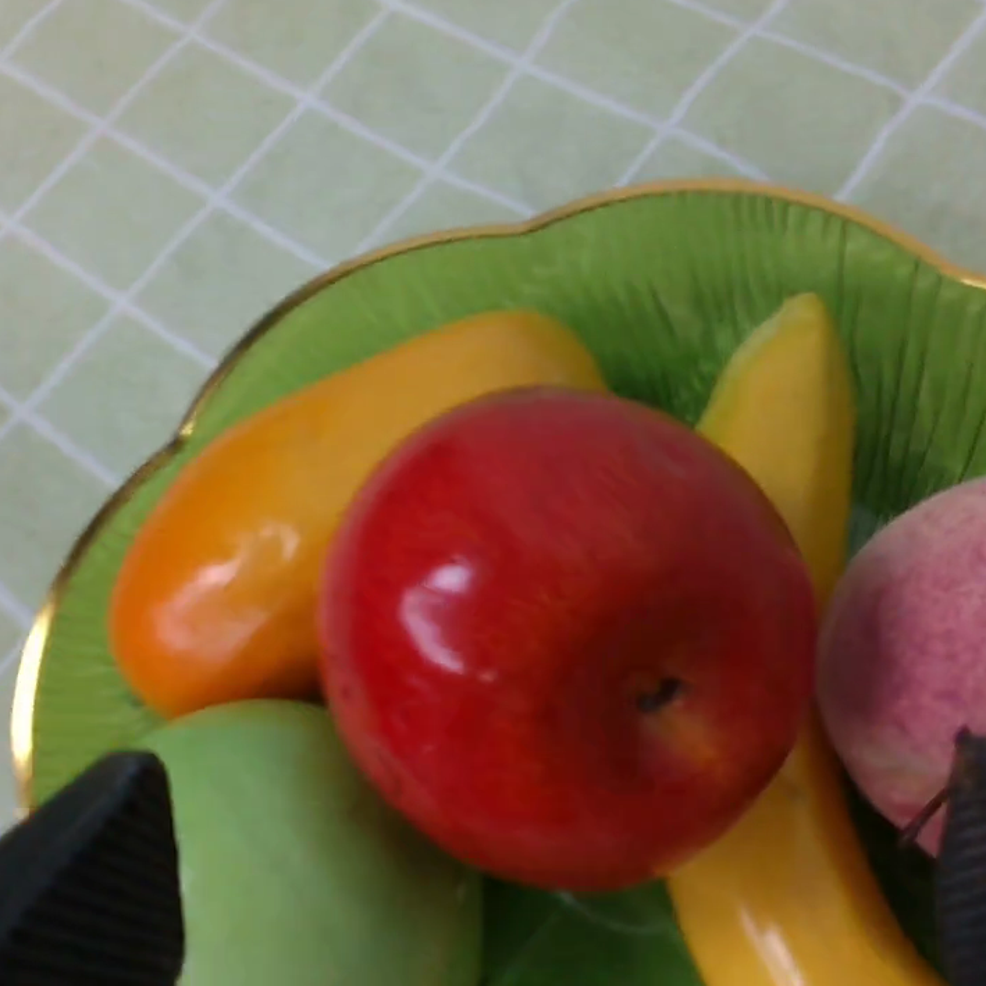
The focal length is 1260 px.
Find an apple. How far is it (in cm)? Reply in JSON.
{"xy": [569, 591], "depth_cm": 17.9}
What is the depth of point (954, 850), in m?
0.114
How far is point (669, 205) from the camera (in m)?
0.284
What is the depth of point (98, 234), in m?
0.359
